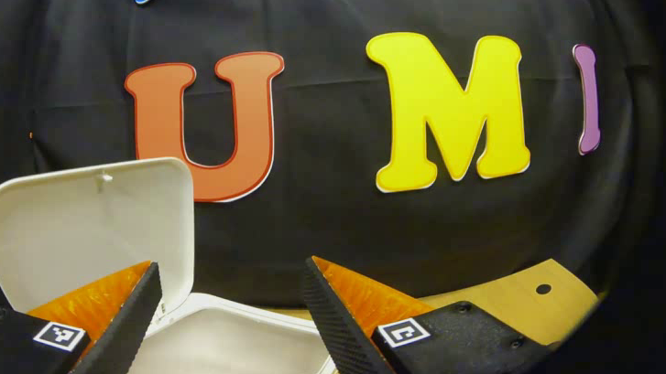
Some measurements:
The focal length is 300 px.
Q1. What is the distance between the camera and pixel x=389, y=159 in centimeters?
A1. 47.8

Q2. What's the distance to pixel x=302, y=229 from the camera position in centimeters?
A2. 49.1

Q3. How much distance separates the camera from pixel x=377, y=127 in centimeters?
A3. 46.6

Q4. How far is pixel x=453, y=121 to pixel x=389, y=159 in centimeters?
A4. 14.0

Q5. Distance from pixel x=302, y=229 to pixel x=377, y=127 in centimeters?
A5. 22.6

Q6. How far does the camera sit from pixel x=453, y=121 in centimeters?
A6. 47.1

